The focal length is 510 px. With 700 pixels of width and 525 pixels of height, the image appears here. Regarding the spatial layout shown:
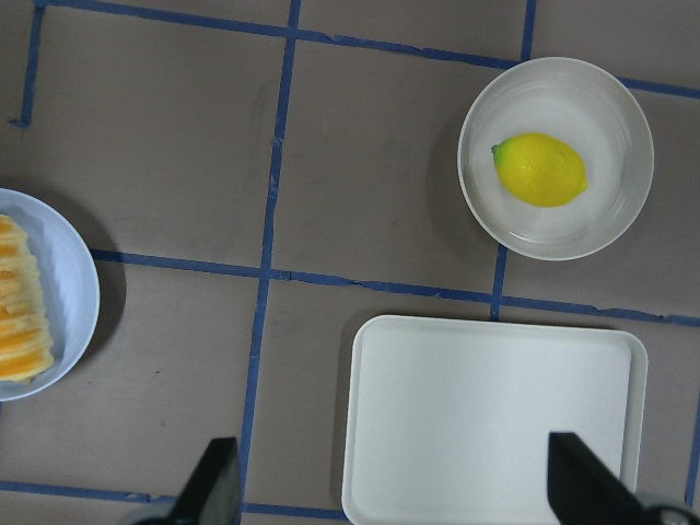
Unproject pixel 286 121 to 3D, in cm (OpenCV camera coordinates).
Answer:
(-7.0, -13.6, 50.3)

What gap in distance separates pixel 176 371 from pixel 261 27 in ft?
1.154

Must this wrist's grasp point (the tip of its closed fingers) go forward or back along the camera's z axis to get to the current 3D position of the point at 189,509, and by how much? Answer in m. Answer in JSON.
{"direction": "back", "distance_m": 0.049}

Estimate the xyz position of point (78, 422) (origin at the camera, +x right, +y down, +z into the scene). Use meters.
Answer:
(-0.277, 0.163, 0.501)

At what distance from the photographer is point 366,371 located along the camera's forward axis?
514 millimetres

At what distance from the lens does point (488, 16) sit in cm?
51.3

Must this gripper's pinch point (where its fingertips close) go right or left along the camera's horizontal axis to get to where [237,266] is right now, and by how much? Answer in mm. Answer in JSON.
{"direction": "left", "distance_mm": 129}

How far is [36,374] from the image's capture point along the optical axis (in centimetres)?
48.3

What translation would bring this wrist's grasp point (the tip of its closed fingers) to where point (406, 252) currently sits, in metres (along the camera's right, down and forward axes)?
(0.040, -0.067, 0.355)

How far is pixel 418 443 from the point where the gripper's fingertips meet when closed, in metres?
0.387

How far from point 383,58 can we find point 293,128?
11.4cm

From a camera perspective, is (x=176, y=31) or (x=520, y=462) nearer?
(x=176, y=31)

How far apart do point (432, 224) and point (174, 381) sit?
30.4 centimetres

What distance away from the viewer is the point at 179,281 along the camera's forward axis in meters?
0.502

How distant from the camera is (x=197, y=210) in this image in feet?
1.642

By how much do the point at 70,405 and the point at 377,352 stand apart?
0.310m

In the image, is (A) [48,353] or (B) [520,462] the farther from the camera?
(B) [520,462]

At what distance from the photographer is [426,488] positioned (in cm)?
52.2

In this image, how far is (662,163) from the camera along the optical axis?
52.9cm

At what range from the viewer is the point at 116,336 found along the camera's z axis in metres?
0.501

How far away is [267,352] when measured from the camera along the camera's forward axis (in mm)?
510

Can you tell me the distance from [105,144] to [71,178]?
0.047m

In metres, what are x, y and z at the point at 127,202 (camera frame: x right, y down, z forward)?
(-0.225, -0.055, 0.497)

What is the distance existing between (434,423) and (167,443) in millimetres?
271
